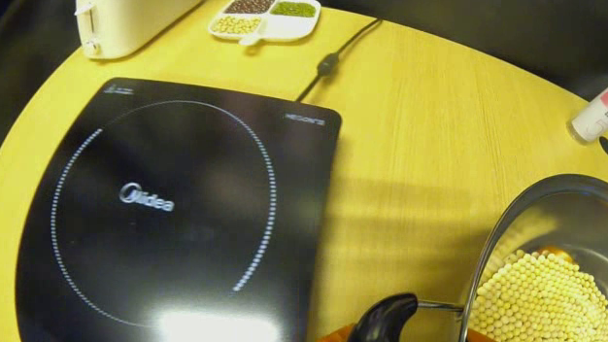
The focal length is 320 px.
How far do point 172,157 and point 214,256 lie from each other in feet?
0.312

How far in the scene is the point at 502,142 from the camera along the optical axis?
341 millimetres

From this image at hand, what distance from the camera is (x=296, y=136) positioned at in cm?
25.4

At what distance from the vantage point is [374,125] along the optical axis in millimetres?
335

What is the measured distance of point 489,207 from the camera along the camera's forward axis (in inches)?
11.33

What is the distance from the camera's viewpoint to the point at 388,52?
1.364 feet

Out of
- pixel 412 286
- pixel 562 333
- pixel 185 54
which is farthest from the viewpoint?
pixel 185 54

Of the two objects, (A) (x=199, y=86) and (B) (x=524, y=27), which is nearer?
(A) (x=199, y=86)

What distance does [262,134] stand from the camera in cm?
25.2

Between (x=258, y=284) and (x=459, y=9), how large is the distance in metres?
0.497

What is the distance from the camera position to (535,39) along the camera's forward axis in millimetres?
374

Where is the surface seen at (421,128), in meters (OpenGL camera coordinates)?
(0.133, 0.058, -0.339)

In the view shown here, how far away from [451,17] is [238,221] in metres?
0.461

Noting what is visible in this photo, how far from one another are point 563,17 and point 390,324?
0.549 m

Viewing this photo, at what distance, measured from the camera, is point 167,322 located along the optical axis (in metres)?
0.171

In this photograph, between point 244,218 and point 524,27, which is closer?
point 244,218

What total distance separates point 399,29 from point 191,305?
0.503 meters

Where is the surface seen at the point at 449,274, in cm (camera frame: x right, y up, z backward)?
(12.9, -10.9, -24.7)

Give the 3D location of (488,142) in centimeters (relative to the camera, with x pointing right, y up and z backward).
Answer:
(22.7, 4.6, -33.9)

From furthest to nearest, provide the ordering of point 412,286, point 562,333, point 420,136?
point 420,136 → point 412,286 → point 562,333

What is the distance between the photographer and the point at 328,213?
27.5 cm

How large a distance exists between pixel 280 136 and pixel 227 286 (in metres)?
0.134
